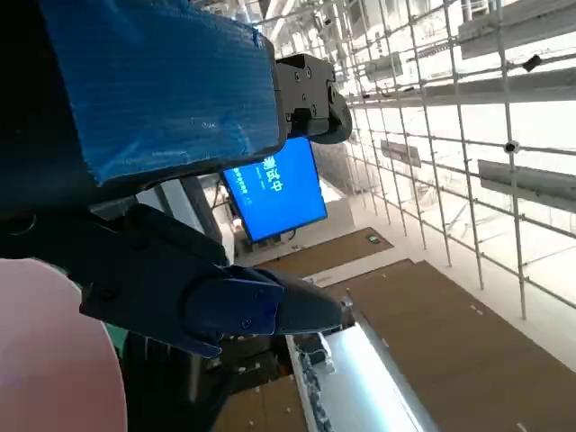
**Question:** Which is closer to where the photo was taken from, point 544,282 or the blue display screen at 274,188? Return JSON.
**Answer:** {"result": "blue display screen at 274,188"}

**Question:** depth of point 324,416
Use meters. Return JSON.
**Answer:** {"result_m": 2.39}

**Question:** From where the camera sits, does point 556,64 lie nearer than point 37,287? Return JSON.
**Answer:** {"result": false}

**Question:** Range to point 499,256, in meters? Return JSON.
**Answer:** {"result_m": 3.13}

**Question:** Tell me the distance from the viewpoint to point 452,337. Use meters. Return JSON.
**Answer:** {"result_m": 2.53}

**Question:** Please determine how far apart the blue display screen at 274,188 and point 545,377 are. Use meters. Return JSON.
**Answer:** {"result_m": 2.05}

